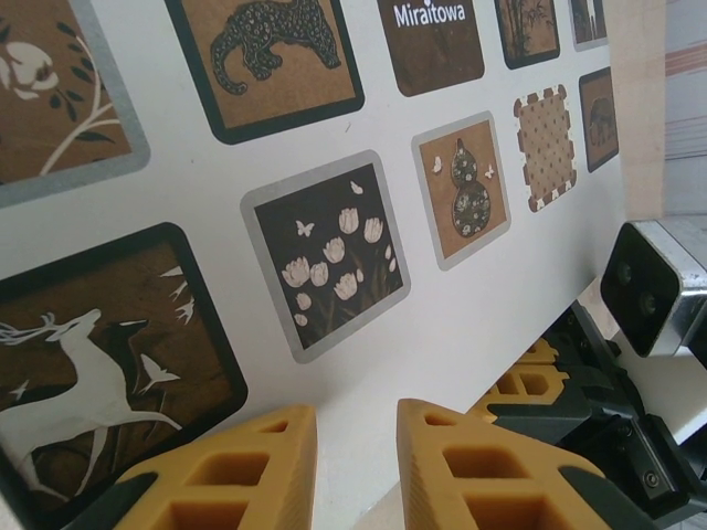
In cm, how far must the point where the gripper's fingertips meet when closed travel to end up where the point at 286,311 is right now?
2.9

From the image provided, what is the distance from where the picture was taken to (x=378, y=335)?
0.114m

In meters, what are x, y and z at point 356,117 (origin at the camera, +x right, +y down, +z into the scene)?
(0.002, -0.035, 0.104)

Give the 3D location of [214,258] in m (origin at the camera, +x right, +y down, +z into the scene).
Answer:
(-0.026, -0.001, 0.083)

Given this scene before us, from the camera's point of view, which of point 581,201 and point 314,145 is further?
point 581,201

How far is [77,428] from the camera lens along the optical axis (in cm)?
7.0

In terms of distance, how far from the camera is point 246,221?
8.7cm

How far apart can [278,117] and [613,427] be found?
0.157 m

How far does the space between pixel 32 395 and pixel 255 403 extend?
3.9cm

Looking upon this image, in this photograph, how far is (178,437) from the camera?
0.261 ft

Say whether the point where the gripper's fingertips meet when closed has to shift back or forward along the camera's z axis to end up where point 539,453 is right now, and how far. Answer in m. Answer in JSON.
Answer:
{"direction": "back", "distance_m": 0.026}

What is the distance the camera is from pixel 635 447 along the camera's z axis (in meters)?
0.152

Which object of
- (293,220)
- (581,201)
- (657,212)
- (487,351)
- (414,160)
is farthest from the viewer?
(657,212)

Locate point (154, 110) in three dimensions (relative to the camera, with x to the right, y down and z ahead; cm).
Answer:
(-3.4, -2.7, 7.5)

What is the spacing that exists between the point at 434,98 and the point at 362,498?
109 mm

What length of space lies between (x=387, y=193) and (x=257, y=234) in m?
0.039

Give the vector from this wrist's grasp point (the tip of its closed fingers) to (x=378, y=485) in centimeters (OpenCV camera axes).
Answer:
(0.6, 2.3, 2.0)

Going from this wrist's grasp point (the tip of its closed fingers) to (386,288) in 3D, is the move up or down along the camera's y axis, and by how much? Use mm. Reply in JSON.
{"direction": "up", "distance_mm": 28}

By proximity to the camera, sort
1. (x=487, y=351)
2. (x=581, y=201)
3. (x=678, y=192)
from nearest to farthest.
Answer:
1. (x=487, y=351)
2. (x=581, y=201)
3. (x=678, y=192)

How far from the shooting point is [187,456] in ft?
0.225

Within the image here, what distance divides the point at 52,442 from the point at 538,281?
0.498ft

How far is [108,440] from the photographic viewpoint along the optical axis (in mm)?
73

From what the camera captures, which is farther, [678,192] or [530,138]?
[678,192]

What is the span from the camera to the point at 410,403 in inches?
3.44

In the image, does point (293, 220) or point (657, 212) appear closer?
point (293, 220)

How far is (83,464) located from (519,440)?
7.2 centimetres

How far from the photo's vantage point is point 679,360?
15.1cm
